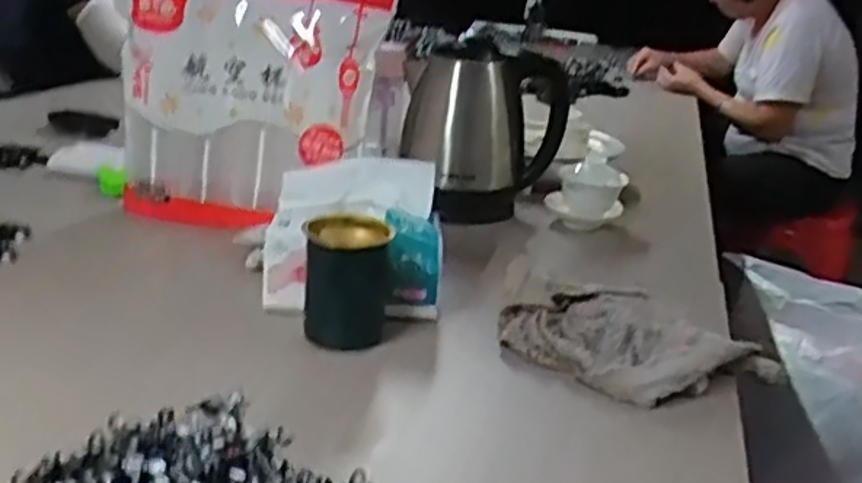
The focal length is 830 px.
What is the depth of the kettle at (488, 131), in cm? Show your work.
Edges: (480, 37), (480, 224)
Actual size ≈ 24.5 cm
Size in pixels = 224 - 37 = 187 px
Distance from the camera = focal length * actual size / size in pixels = 830 * 24.5 / 187 = 108.7 cm
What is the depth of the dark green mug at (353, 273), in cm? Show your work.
Edges: (348, 214), (348, 350)
Actual size ≈ 11.8 cm
Size in pixels = 350 - 214 = 136 px
Distance from the camera = focal length * actual size / size in pixels = 830 * 11.8 / 136 = 72.0 cm
